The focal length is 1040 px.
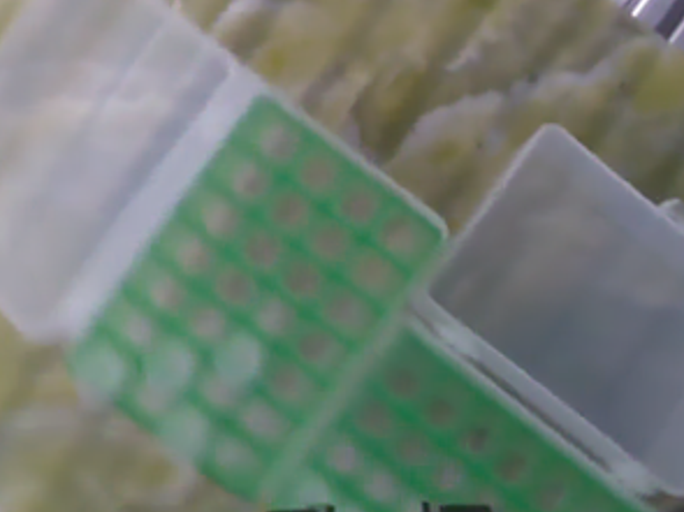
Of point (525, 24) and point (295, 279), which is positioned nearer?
point (295, 279)

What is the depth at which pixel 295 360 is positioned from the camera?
37.6 centimetres

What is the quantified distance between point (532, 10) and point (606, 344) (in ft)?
0.538

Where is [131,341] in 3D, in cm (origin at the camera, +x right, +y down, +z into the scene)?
(-7.5, 3.0, 37.7)

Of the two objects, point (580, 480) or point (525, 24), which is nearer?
point (580, 480)

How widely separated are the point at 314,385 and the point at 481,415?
61 mm

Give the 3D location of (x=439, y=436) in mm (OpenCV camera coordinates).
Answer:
(35, 65, 378)

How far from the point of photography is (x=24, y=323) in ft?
1.692

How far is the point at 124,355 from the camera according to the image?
1.239 feet

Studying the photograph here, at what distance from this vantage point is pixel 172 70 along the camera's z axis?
1.626 feet

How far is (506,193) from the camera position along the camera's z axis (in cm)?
49.5

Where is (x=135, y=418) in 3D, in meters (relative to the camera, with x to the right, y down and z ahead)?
(-0.073, 0.058, 0.381)

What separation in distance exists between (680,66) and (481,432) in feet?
0.719

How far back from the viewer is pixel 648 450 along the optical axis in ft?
1.662

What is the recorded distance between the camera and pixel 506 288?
0.502 meters

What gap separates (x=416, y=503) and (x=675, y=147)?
8.82 inches

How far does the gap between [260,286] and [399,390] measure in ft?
0.205

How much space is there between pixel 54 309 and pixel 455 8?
0.785 feet

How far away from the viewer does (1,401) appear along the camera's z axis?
20.55 inches

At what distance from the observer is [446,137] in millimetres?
496
